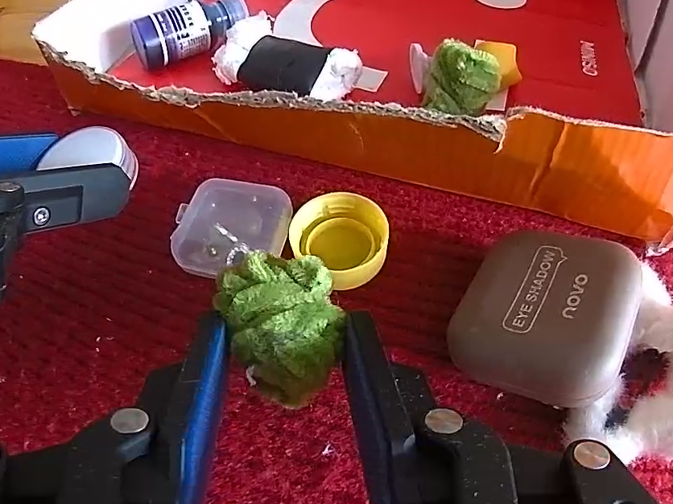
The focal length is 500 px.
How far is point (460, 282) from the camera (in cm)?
14.6
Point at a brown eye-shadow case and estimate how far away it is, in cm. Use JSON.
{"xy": [548, 318], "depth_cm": 10.8}
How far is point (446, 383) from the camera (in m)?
0.126
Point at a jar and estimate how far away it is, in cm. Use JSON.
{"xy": [93, 151], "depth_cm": 16.9}
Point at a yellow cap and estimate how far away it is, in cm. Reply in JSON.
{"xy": [340, 242], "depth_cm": 15.9}
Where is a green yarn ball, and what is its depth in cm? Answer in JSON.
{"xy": [278, 322], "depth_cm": 10.7}
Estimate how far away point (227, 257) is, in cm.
15.4
